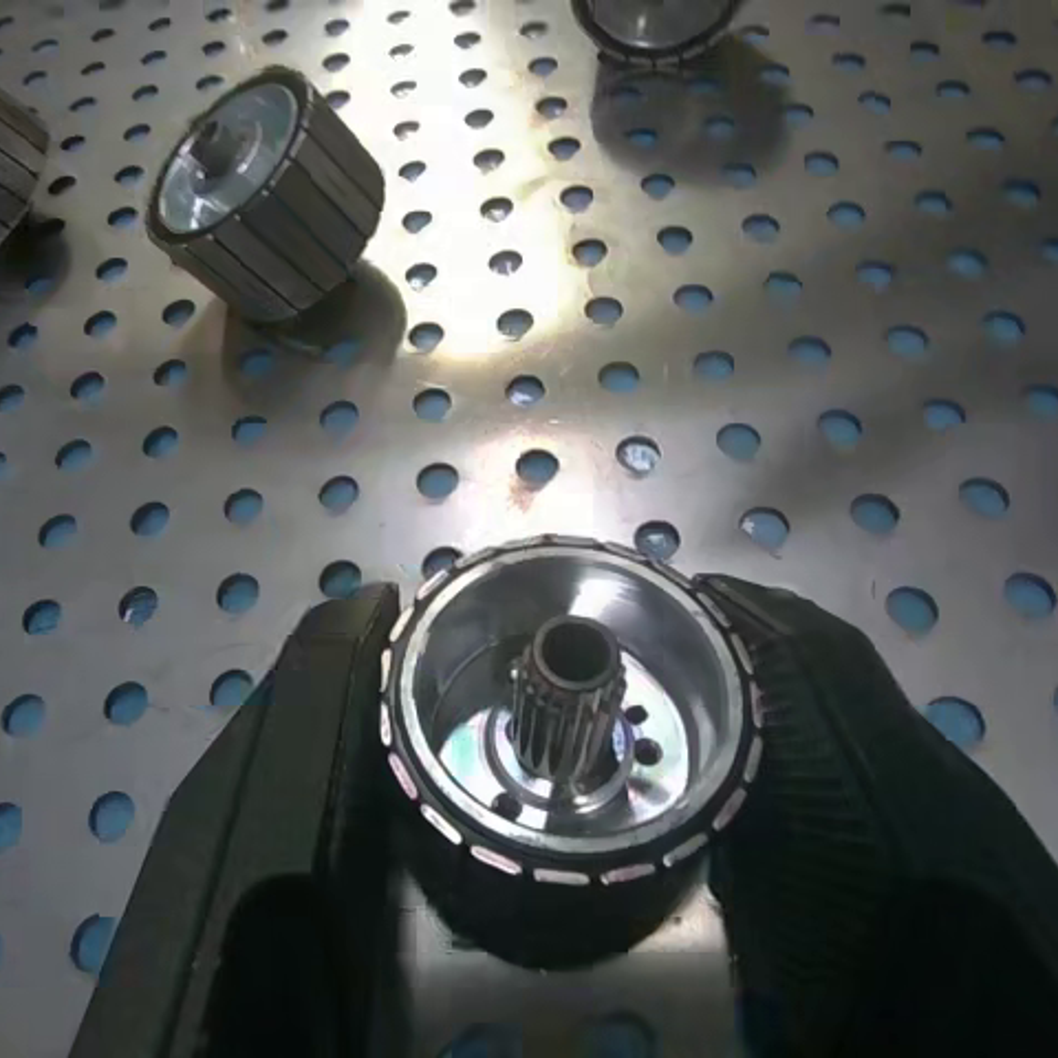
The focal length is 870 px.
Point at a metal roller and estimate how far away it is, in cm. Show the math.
Position in the image: (267, 197)
Edges: (193, 123), (346, 276)
Size in the image = √((346 - 193)² + (276 - 123)²) = 216 px
Physical size ≈ 3.6 cm
Depth = focal length · physical size / size in the image = 870 · 3.6 / 216 = 14.5 cm
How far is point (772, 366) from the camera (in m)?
0.135
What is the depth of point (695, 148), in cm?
16.6
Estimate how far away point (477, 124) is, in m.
0.181
